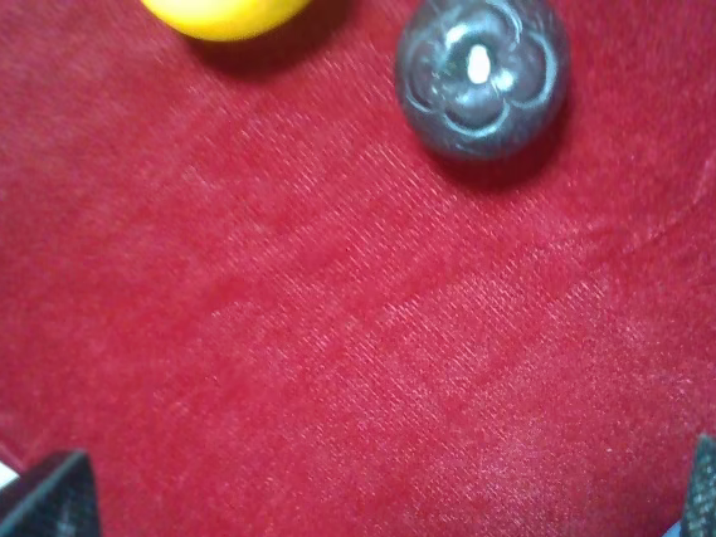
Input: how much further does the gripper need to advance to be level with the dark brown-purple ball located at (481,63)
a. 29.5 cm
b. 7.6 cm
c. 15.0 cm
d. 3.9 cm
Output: c
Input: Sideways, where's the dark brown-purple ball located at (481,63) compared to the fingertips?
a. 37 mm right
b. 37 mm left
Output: a
